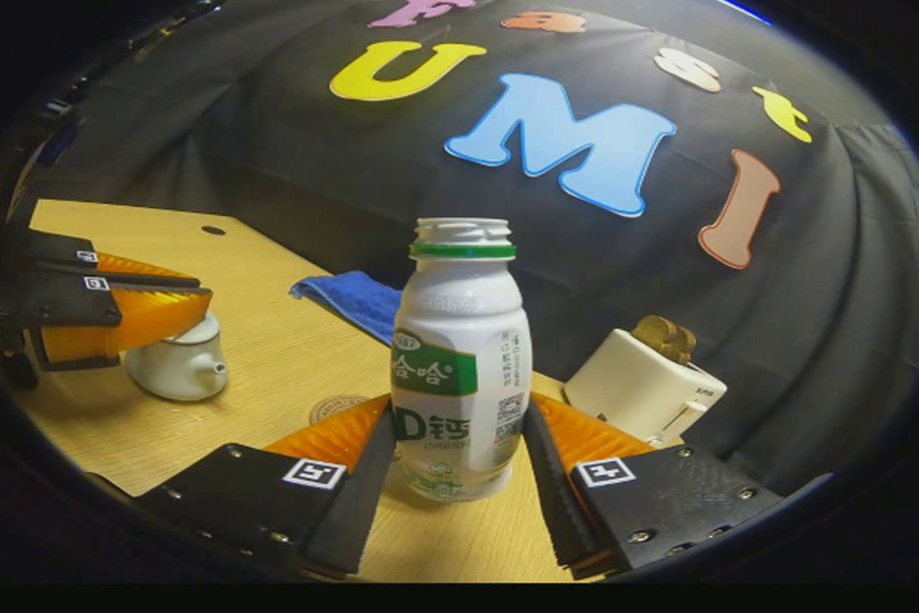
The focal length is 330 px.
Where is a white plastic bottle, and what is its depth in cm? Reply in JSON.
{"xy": [463, 347], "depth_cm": 11.1}
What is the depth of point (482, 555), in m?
0.145
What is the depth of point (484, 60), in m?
0.551
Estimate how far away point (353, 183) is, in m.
0.670
